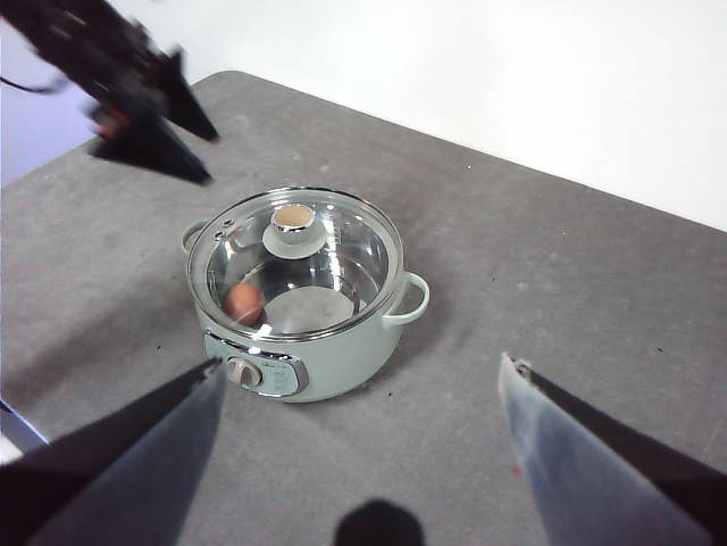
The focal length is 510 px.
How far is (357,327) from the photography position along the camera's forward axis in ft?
1.676

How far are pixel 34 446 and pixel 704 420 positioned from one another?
747mm

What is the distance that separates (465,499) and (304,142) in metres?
0.681

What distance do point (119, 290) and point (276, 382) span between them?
319mm

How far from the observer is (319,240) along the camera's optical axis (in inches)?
21.25

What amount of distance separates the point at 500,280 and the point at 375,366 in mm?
249

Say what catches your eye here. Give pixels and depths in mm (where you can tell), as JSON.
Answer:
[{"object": "pot", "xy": [301, 300], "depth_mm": 652}, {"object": "egg", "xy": [244, 303], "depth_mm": 587}, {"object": "closed lid", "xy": [297, 262]}]

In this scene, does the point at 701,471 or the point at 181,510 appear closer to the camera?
the point at 701,471

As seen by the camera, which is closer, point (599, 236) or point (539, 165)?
point (599, 236)

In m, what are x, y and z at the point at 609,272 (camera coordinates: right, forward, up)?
(0.338, 0.734, -0.001)

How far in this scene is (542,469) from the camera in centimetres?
11.0

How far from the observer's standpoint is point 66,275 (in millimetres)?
725

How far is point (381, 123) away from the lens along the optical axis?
100.8 cm

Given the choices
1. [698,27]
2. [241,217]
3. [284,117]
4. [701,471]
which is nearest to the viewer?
[701,471]

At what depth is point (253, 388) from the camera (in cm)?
54.4

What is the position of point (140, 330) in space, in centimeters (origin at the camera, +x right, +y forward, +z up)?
(-30.0, 66.4, -7.6)

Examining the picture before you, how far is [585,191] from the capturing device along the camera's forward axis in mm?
862

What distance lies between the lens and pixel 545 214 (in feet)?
2.695
